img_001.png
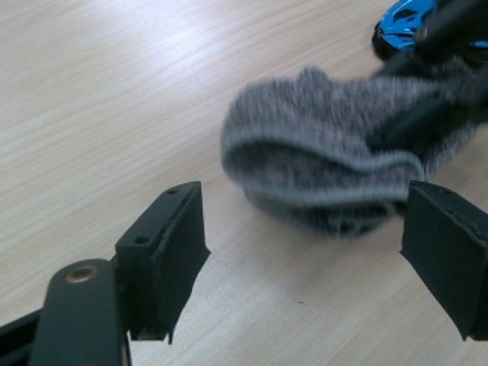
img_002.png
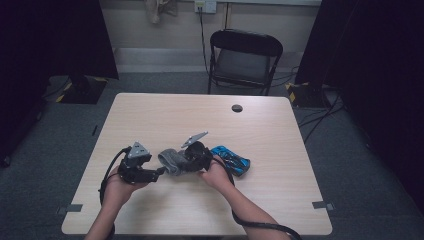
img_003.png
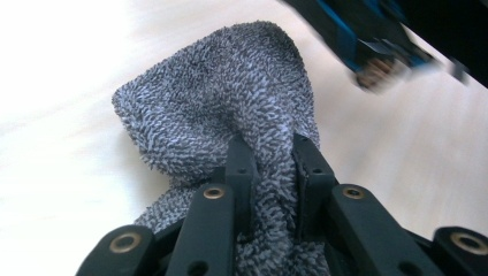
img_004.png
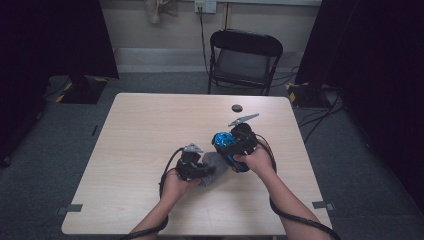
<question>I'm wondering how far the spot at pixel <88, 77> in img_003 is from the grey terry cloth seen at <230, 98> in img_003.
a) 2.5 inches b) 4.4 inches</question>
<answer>b</answer>
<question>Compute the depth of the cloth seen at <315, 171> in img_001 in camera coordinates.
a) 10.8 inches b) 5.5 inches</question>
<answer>b</answer>
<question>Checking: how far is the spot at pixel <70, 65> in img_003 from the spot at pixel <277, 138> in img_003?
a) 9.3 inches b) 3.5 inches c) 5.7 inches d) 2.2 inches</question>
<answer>c</answer>
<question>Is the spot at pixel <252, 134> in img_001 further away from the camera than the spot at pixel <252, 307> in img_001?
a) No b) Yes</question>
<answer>a</answer>
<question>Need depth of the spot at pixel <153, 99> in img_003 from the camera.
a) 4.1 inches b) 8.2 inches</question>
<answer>a</answer>
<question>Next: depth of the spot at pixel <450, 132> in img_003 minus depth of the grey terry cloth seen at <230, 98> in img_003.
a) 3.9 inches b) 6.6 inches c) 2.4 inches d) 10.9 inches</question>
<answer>b</answer>
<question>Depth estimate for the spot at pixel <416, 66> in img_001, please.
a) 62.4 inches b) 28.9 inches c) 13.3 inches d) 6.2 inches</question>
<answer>d</answer>
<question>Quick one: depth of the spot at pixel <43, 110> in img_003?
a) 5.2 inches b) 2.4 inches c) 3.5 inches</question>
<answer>a</answer>
